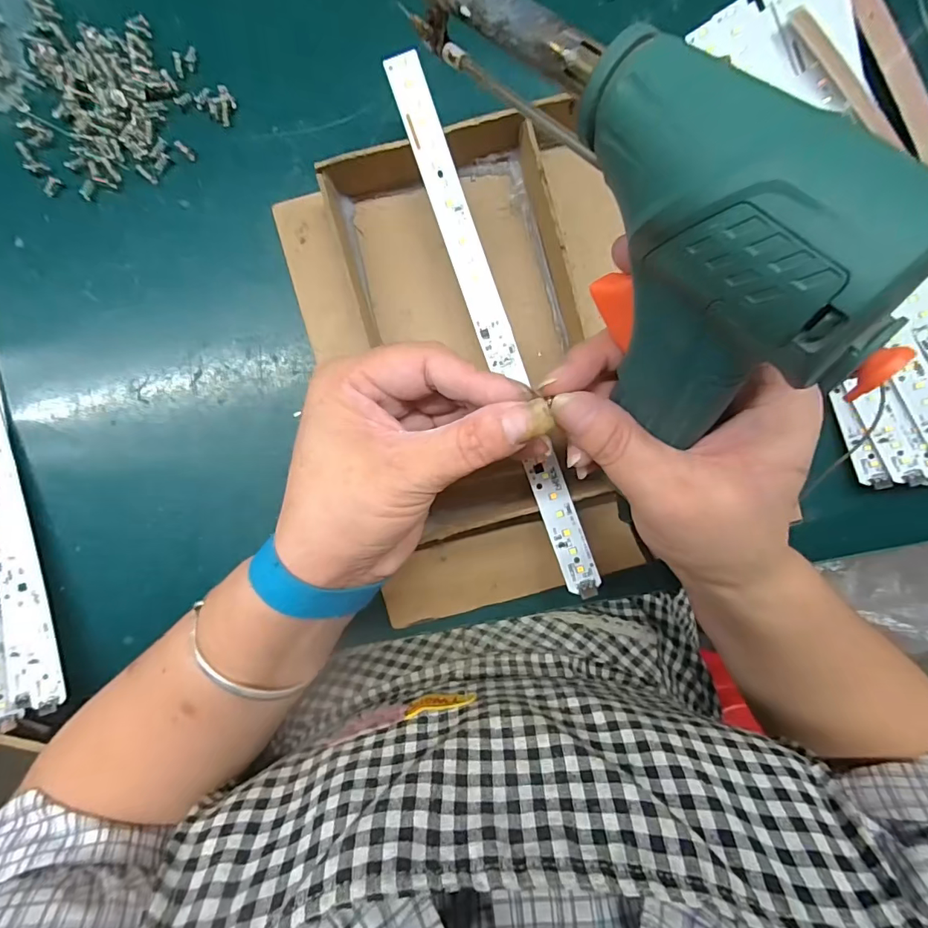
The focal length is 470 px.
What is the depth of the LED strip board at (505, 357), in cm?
24.4
